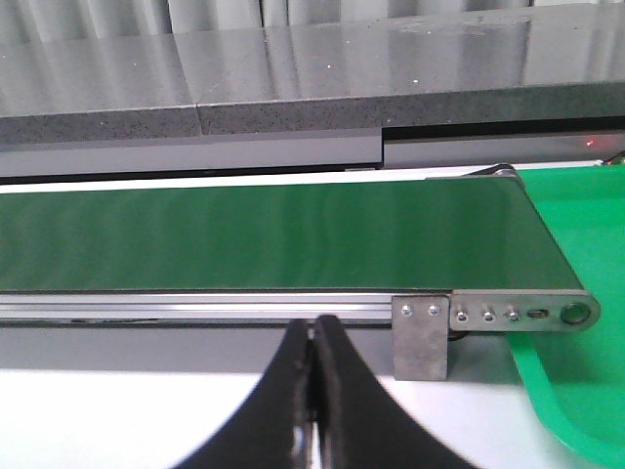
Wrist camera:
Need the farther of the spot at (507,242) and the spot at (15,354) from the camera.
The spot at (15,354).
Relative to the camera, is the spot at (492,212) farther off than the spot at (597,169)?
No.
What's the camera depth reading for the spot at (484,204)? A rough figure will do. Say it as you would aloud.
Thirty-six centimetres.
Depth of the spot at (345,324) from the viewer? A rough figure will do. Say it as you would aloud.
Thirty-five centimetres.
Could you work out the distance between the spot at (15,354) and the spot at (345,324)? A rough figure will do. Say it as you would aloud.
Twenty-five centimetres.
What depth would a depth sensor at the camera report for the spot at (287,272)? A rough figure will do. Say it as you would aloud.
Thirty-one centimetres.
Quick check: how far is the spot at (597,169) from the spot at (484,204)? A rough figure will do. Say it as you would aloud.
Twenty centimetres.
